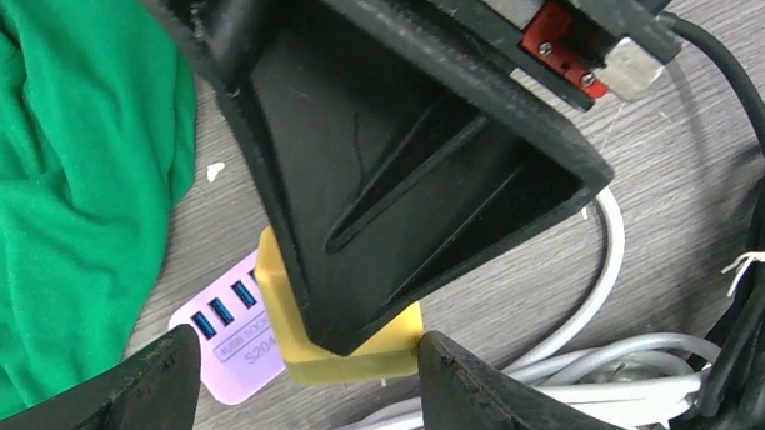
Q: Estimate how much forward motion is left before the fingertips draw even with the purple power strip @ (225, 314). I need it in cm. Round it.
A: The purple power strip @ (225, 314): 6 centimetres.
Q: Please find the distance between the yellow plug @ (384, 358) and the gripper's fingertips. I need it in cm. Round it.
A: Looks like 2 centimetres.
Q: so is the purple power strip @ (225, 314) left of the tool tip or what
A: yes
